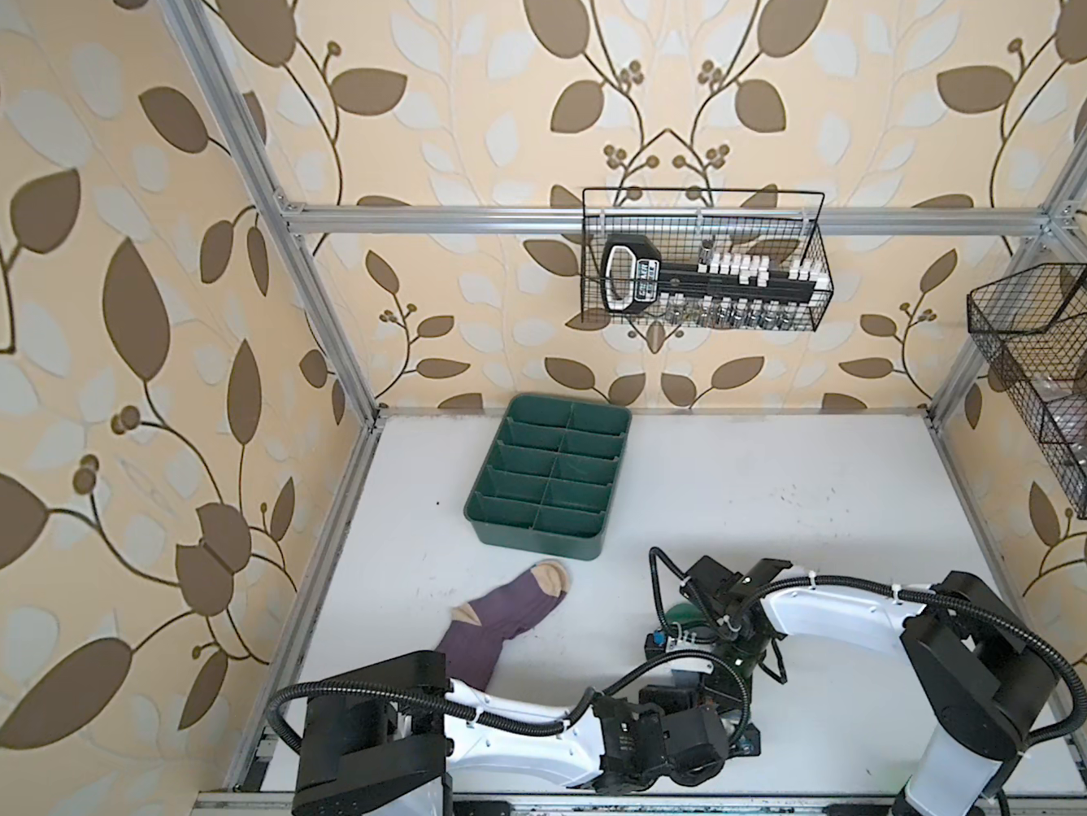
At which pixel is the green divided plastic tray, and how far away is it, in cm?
(547, 477), 103.8 cm
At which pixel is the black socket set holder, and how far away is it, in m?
(719, 288), 0.847 m
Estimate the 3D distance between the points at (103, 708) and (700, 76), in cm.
103.5
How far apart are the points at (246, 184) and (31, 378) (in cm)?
46.2
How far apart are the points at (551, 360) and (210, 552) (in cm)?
64.7
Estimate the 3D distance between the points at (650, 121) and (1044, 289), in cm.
67.5
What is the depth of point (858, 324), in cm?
110.4
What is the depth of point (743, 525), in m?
1.059
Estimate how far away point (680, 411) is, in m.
1.260
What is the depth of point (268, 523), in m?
0.937
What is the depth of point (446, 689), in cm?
46.9
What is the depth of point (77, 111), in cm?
61.0
